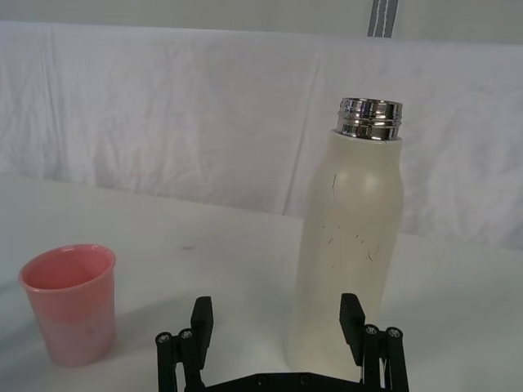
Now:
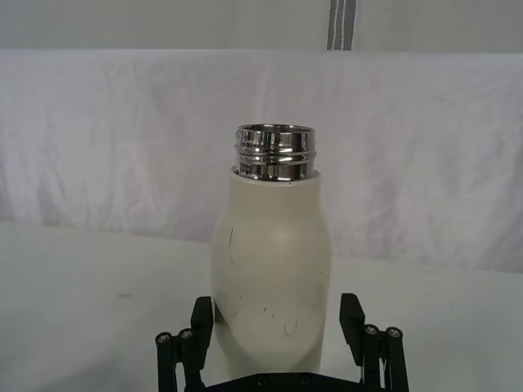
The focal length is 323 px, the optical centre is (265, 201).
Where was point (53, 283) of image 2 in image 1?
[124, 235]
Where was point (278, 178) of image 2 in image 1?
[372, 137]
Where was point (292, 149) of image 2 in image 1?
[385, 116]
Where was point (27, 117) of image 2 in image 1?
[90, 88]
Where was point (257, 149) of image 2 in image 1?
[357, 115]
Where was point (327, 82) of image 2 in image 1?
[372, 67]
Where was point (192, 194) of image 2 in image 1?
[237, 166]
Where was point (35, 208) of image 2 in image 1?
[91, 173]
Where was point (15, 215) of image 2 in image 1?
[73, 178]
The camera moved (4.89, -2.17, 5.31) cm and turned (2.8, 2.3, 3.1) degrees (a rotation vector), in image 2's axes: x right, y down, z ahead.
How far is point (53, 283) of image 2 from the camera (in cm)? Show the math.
Same point in image 1: (124, 235)
Lens distortion: small
Corrected for the turn = (124, 235) rotated by (-2.8, -2.3, -3.1) degrees = (110, 260)
Parallax in x = 110 - 53 = 57 px
Pixels from centre = 110 - 265 = -155 px
Depth = (focal length · move right - pixels from centre · move ahead) / parallax = (323 · 4.89 - (-155) · 5.31) / 57 = (1579.47 - (-823.05)) / 57 = 2402.52 / 57 = 42.1 cm
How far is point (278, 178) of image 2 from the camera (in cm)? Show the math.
Same point in image 1: (372, 137)
Lens distortion: small
Corrected for the turn = (372, 137) rotated by (-2.8, -2.3, -3.1) degrees = (354, 149)
Parallax in x = 354 - 278 = 76 px
Pixels from centre = 354 - 265 = 89 px
Depth = (focal length · move right - pixels from centre · move ahead) / parallax = (323 · 4.89 - 89 · 5.31) / 76 = (1579.47 - 472.59) / 76 = 1106.88 / 76 = 14.6 cm
